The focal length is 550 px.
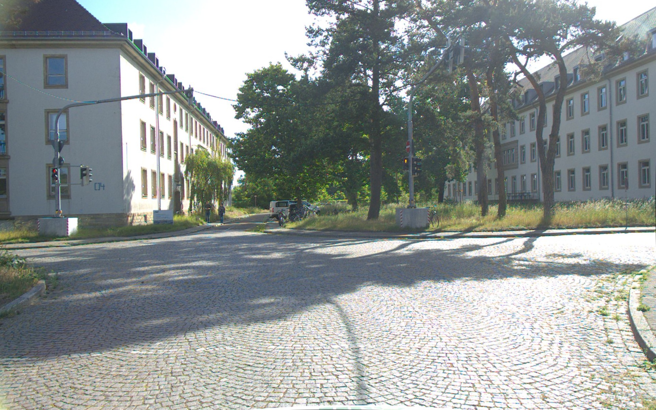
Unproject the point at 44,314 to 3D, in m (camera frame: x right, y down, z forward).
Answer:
(-4.29, 1.60, 8.19)

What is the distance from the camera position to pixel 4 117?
39.9 metres

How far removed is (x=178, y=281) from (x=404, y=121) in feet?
75.3

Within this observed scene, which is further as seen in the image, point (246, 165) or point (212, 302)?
point (246, 165)

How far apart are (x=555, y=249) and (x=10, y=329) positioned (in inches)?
562

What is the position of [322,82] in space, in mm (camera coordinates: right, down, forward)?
(-623, -6270, 30566)

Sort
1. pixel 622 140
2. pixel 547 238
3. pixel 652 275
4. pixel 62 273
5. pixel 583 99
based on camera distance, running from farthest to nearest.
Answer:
pixel 583 99 → pixel 622 140 → pixel 547 238 → pixel 62 273 → pixel 652 275

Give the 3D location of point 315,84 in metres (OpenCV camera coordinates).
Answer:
(-1.01, -6.17, 30.46)

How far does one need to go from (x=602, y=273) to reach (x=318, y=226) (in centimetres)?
2013

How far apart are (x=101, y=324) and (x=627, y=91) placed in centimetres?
4993

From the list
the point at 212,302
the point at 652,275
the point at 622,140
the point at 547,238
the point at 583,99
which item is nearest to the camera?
the point at 212,302

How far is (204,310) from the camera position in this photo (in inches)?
314

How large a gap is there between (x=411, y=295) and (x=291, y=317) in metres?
2.40

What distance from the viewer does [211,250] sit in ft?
60.1

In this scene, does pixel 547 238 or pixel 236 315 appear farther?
pixel 547 238

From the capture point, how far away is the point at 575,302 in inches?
326

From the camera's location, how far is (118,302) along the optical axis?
29.1ft

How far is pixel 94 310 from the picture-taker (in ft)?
27.7

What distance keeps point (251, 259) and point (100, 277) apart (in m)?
4.15

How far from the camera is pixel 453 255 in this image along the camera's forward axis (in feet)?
49.7

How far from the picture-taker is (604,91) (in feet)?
165

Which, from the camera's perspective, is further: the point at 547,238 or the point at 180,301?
the point at 547,238

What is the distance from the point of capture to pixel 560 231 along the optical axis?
77.8 ft
